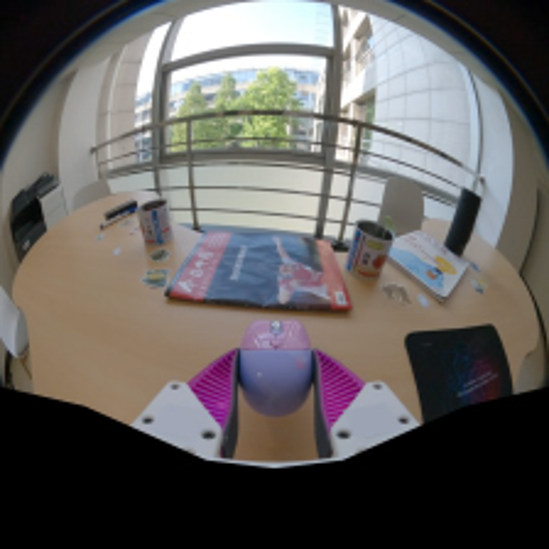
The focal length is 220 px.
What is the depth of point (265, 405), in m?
0.119
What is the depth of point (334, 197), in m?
1.592
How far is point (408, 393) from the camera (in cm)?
18.9
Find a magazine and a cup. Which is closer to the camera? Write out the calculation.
Magazine: at (256, 270), depth ≈ 35.6 cm
Cup: at (371, 246), depth ≈ 31.9 cm
Comparison: 31.9 < 35.6
Closer: cup
